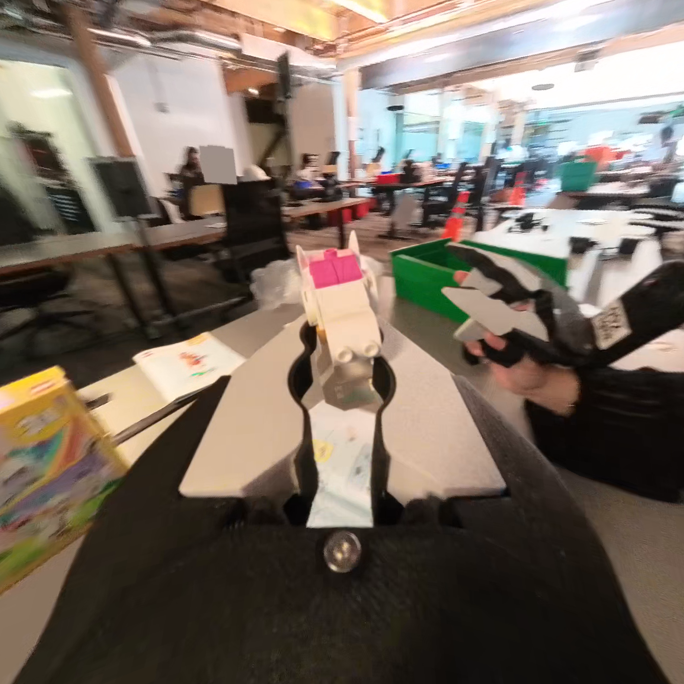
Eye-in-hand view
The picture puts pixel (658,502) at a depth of 0.3 m.
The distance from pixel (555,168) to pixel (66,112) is 7.5 m.
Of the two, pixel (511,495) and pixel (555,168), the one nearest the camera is pixel (511,495).
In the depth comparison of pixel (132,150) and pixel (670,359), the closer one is pixel (670,359).
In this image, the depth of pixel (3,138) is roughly 4.1 m.
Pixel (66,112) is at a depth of 4.6 m.
